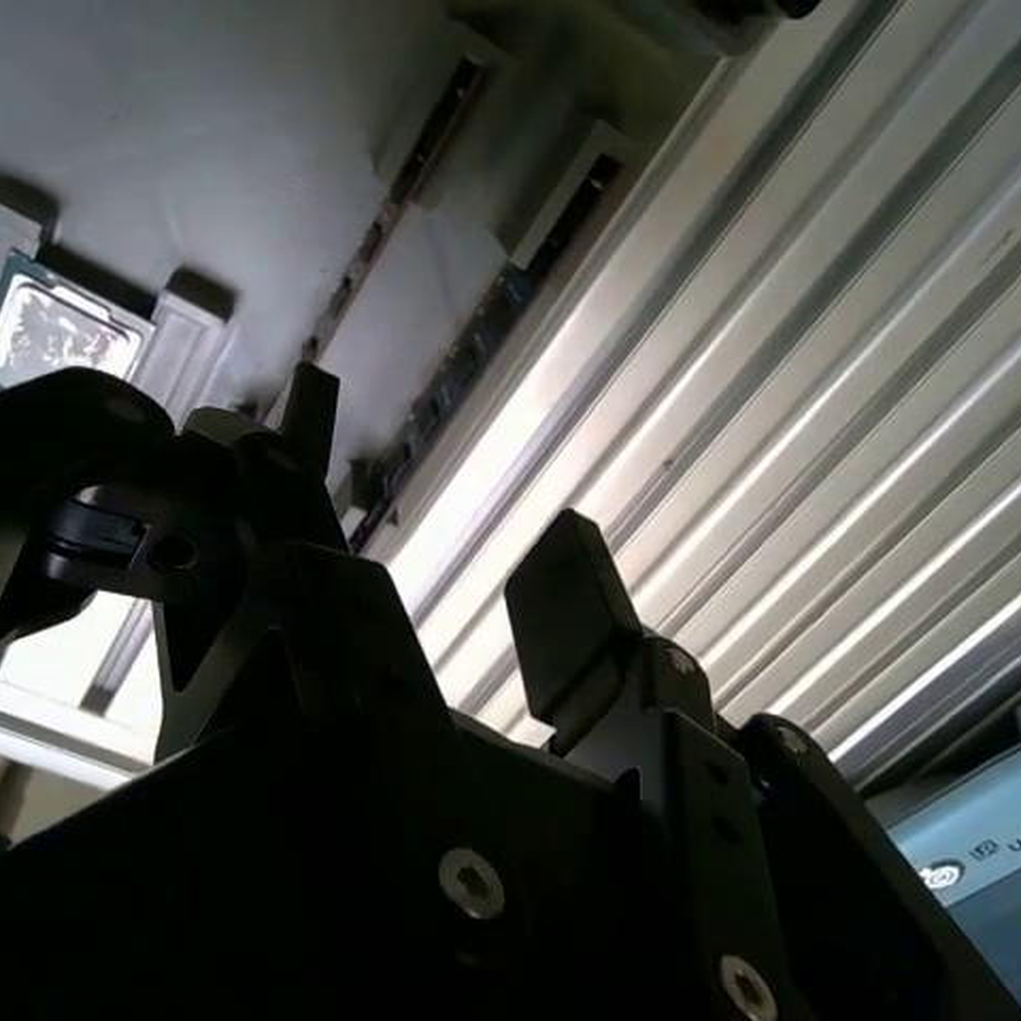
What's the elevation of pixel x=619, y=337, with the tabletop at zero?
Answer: 0.0 centimeters
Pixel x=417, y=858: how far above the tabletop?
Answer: 17.7 centimeters
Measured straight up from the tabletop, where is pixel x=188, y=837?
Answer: 17.3 centimeters
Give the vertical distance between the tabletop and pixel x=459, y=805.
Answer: 17.0 centimeters
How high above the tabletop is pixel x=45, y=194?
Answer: 0.0 centimeters
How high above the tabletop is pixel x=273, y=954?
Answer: 18.1 centimeters
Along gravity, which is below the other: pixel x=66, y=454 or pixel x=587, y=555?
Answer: pixel x=587, y=555
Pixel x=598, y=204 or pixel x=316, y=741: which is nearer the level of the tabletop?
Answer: pixel x=598, y=204
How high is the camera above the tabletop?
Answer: 21.6 centimeters
